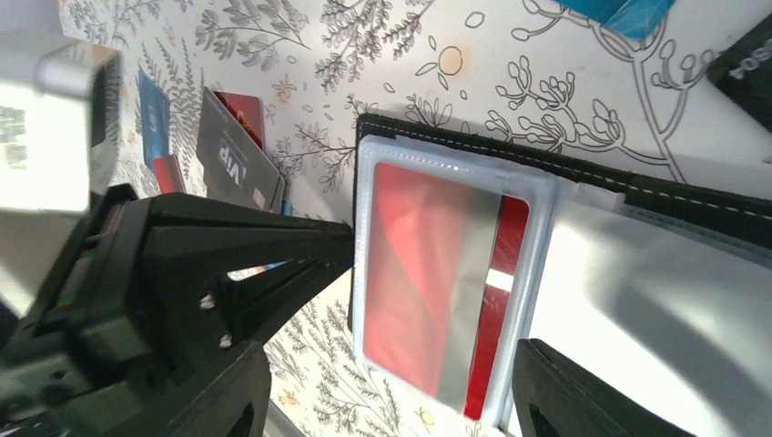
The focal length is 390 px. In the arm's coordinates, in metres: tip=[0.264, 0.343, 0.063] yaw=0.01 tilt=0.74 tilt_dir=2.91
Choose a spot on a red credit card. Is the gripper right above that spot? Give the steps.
Red credit card: at (497, 309)
Spot straight below the gripper: (481, 301)
Error right in the image ≈ 0.004 m
Error up in the image ≈ -0.002 m
Image right, in the arm's axes = (cos(yaw), sin(yaw)) = (cos(0.01), sin(0.01)) = (1.000, 0.010)
Image up, in the arm's axes = (-sin(yaw), cos(yaw)) = (-0.010, 1.000)
Move = error right · image right + error up · image up = 0.004 · (1.000, 0.010) + (-0.002) · (-0.010, 1.000) = (0.004, -0.002) m
Goal = tip + move = (0.264, 0.343) + (0.004, -0.002) = (0.268, 0.341) m
Distance to move = √(0.004² + (-0.002)²) = 0.004 m
Lined up (within 0.02 m)? 0.004 < 0.02, so yes
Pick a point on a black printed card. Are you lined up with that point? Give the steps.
Black printed card: at (232, 168)
Spot straight below the gripper: (481, 301)
Error right in the image ≈ -0.175 m
Error up in the image ≈ 0.027 m
Image right, in the arm's axes = (cos(yaw), sin(yaw)) = (cos(0.01), sin(0.01)) = (1.000, 0.010)
Image up, in the arm's axes = (-sin(yaw), cos(yaw)) = (-0.010, 1.000)
Move = error right · image right + error up · image up = -0.175 · (1.000, 0.010) + 0.027 · (-0.010, 1.000) = (-0.175, 0.025) m
Goal = tip + move = (0.264, 0.343) + (-0.175, 0.025) = (0.089, 0.368) m
Distance to move = √((-0.175)² + 0.025²) = 0.177 m
Lined up (within 0.02 m)? 0.177 ≥ 0.02, so no
